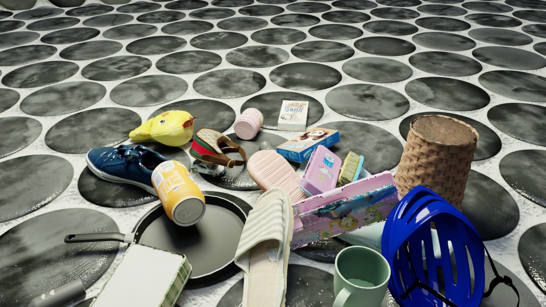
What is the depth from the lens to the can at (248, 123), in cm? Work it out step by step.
Edge pixels: (257, 109), (239, 137)
True size across the view: about 9.6 cm
Size in pixels = sqrt((257 - 239)^2 + (137 - 109)^2) = 33 px
Focal length: about 390 px
Distance = focal length * true size / size in pixels = 390 * 9.6 / 33 = 113.5 cm
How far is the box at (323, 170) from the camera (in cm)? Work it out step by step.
Edge pixels: (327, 148), (308, 196)
True size across the view: about 11.7 cm
Size in pixels = sqrt((327 - 308)^2 + (196 - 148)^2) = 52 px
Distance = focal length * true size / size in pixels = 390 * 11.7 / 52 = 87.8 cm
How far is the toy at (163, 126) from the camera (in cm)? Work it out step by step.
Edge pixels: (131, 130), (190, 140)
True size across the view: about 16.2 cm
Size in pixels = sqrt((190 - 131)^2 + (140 - 130)^2) = 60 px
Distance = focal length * true size / size in pixels = 390 * 16.2 / 60 = 105.3 cm
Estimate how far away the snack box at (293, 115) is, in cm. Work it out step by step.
Edge pixels: (293, 100), (293, 130)
True size across the view: about 9.2 cm
Size in pixels = 130 - 100 = 30 px
Distance = focal length * true size / size in pixels = 390 * 9.2 / 30 = 119.6 cm
